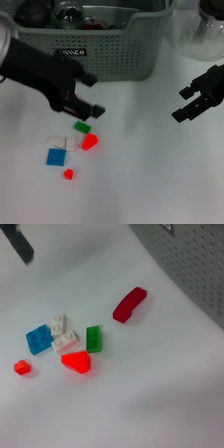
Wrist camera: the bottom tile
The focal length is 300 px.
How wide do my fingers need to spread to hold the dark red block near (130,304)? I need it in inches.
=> 0.7 in
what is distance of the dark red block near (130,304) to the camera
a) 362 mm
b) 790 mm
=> a)
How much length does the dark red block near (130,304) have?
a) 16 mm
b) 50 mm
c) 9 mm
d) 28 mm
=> b)
